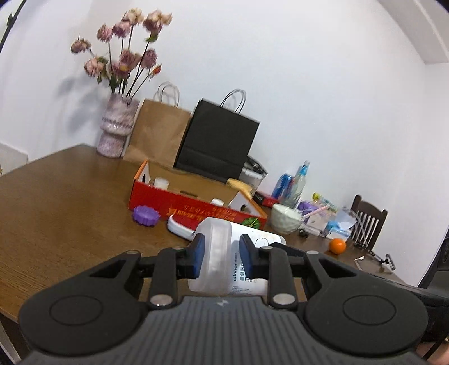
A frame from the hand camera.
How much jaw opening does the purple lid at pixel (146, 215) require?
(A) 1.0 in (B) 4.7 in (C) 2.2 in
C
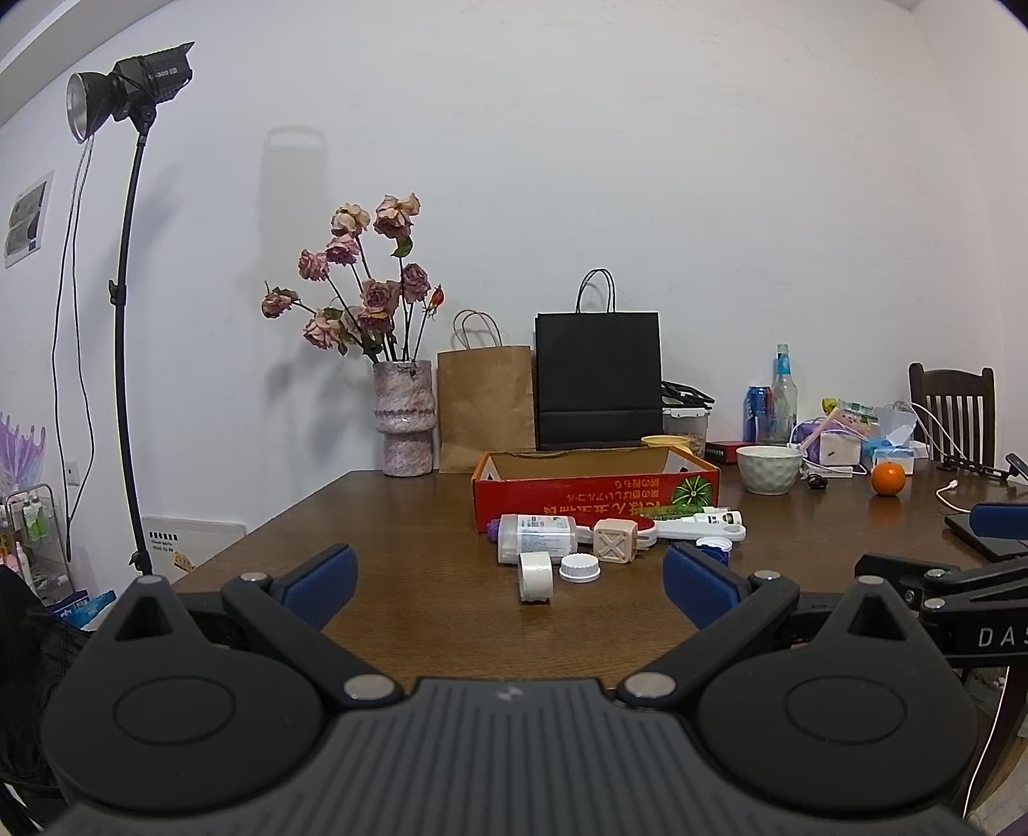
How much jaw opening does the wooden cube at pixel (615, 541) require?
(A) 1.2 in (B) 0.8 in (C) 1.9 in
C
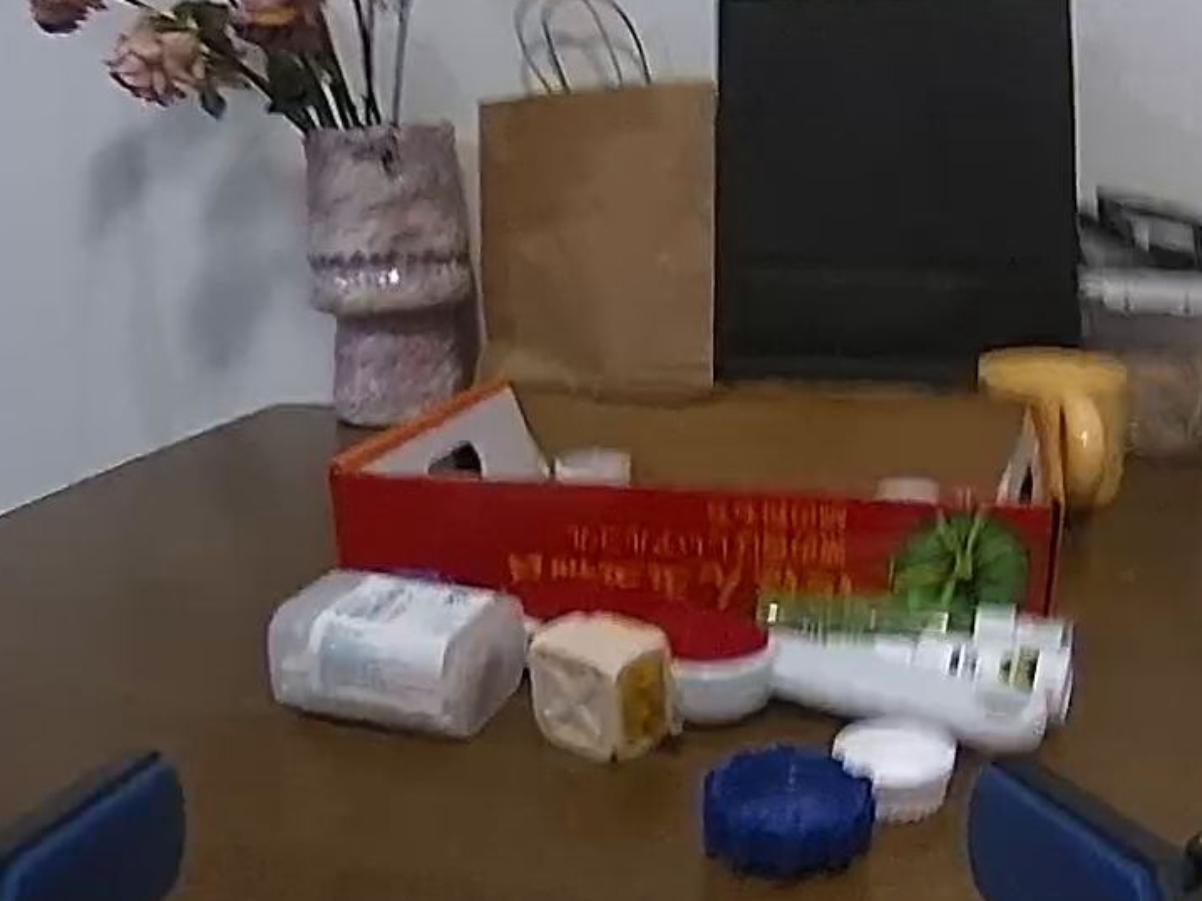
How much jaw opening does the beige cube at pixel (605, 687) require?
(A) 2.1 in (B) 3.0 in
A
